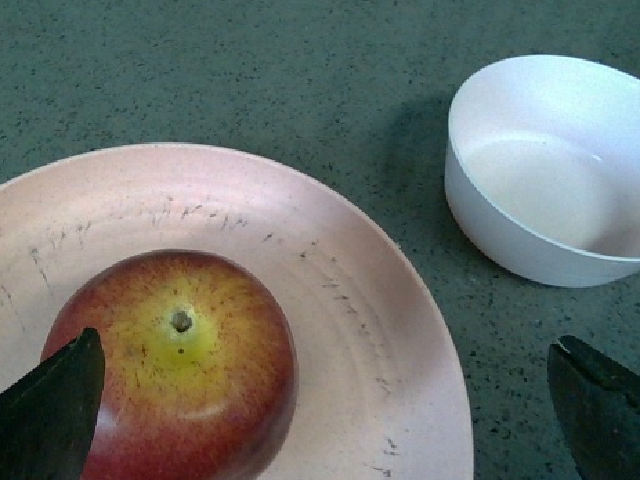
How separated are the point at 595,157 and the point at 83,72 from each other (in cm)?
28.5

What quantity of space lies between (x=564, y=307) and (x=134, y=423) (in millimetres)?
193

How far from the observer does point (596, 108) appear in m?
0.289

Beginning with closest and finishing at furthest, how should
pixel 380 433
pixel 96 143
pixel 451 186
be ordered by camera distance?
pixel 380 433, pixel 451 186, pixel 96 143

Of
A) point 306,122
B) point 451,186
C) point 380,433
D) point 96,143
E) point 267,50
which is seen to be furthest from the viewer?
point 267,50

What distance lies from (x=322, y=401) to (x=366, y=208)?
100 mm

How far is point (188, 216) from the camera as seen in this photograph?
24.9 centimetres

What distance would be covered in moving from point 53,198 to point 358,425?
0.524 ft

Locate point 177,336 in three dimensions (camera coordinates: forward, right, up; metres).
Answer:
(0.143, -0.037, -0.025)

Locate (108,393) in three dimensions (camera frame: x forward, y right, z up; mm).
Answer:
(132, -52, -38)

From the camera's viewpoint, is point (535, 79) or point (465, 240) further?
point (535, 79)

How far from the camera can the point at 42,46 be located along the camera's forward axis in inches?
12.60

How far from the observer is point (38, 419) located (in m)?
0.075

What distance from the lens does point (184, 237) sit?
245 mm

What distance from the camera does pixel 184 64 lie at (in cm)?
32.1

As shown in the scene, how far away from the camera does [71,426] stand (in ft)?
0.281

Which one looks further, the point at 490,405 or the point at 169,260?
the point at 490,405

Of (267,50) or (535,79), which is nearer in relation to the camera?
(535,79)

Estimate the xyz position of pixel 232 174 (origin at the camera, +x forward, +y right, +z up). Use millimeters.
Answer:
(246, -39, 29)

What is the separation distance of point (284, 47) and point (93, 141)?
0.132 m

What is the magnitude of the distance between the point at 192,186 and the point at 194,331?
0.119 metres

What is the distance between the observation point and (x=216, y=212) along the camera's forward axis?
250 mm

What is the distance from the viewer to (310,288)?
0.237 m
